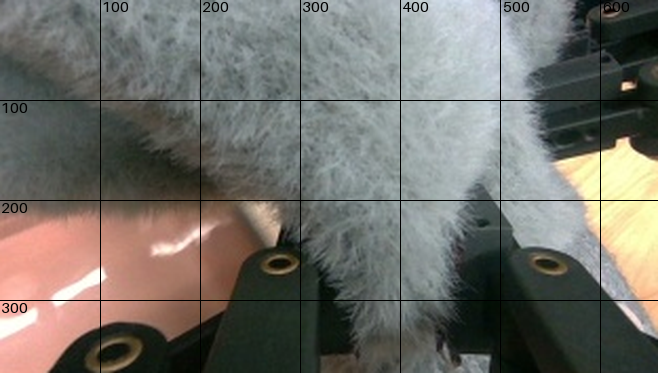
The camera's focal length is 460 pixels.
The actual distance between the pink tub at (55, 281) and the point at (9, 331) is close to 3.1 cm.
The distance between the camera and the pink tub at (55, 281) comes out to 25.5 cm.
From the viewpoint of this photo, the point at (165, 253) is 27.5 cm away.
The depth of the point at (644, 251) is 39.1 cm.
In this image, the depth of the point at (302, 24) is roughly 6.9 cm.
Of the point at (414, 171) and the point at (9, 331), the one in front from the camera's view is the point at (414, 171).
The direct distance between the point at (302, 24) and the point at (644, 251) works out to 43.4 cm.
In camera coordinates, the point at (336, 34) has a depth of 7.0 cm.
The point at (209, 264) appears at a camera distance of 27.9 cm.
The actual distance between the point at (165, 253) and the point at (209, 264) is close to 2.6 cm.
